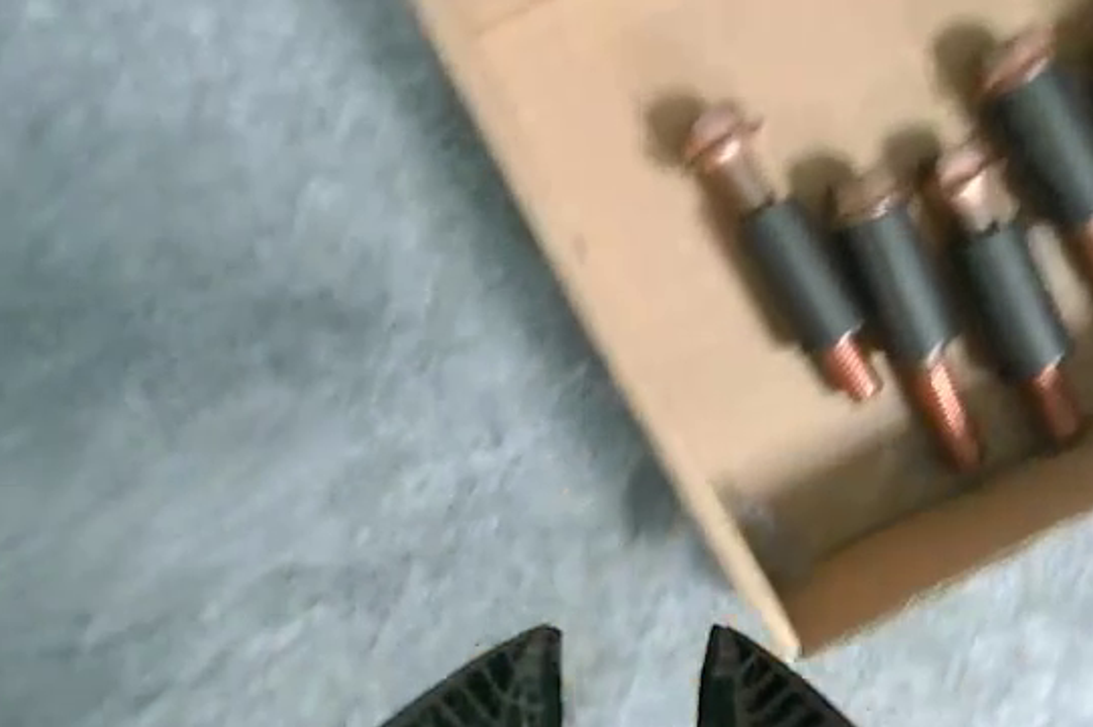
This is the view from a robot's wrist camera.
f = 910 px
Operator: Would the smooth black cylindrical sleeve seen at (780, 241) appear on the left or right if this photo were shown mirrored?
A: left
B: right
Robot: A: left
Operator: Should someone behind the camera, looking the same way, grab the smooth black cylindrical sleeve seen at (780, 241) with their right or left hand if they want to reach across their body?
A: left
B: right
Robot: A: left
